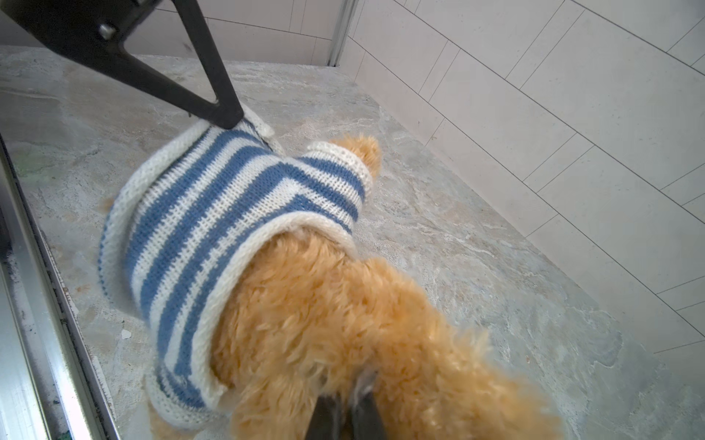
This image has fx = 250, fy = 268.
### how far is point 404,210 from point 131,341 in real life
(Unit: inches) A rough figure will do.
16 in

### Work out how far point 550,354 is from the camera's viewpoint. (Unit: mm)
389 mm

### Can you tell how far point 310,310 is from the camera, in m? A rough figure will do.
0.10 m

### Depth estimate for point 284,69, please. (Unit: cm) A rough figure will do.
62 cm

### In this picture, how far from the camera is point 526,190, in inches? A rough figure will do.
23 in

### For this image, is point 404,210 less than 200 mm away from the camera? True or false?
false

